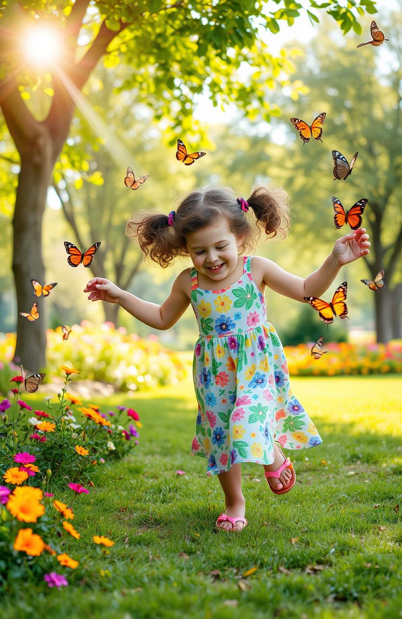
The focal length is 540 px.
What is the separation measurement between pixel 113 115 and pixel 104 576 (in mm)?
16866

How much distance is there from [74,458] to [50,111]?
16.9ft

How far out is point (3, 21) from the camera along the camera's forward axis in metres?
4.35

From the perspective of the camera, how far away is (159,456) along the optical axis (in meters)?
4.64

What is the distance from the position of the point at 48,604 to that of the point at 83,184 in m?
17.4

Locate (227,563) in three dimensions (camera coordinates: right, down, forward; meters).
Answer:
(0.11, 1.11, 2.36)

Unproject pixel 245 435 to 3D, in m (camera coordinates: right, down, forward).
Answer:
(0.23, 0.64, 2.76)

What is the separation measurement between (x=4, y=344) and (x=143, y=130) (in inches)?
373

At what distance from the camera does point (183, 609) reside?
1849 millimetres

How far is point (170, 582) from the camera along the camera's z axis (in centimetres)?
207

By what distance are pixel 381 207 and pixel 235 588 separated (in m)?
15.2

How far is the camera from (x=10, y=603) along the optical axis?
1.87 m

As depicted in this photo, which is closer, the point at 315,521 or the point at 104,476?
the point at 315,521

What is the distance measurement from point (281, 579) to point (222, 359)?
4.00 ft

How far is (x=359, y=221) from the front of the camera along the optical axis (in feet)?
8.21

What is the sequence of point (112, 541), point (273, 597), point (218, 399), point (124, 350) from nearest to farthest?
point (273, 597), point (112, 541), point (218, 399), point (124, 350)

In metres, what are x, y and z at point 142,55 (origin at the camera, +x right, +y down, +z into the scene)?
(-0.80, -3.43, 7.33)

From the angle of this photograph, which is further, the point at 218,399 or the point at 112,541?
the point at 218,399

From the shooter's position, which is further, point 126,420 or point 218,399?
point 126,420

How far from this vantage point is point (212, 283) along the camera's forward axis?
3.12 metres

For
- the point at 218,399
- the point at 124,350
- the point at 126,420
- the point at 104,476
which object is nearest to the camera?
the point at 218,399

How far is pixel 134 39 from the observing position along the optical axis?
6.25 m

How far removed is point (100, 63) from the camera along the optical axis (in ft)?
52.4
